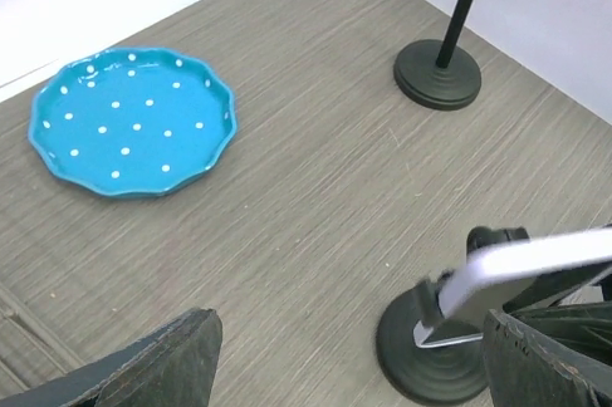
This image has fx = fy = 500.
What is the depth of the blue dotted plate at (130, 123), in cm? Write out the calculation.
Physical span ≈ 19.4 cm
Edges: (30, 122), (235, 122)
Span in pixels = 235 - 30 = 205 px
Distance from the camera = focal length × physical span / span in pixels = 500 × 19.4 / 205 = 47.3 cm
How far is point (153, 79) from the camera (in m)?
0.537
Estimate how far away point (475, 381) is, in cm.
42.8
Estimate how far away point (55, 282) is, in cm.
42.8
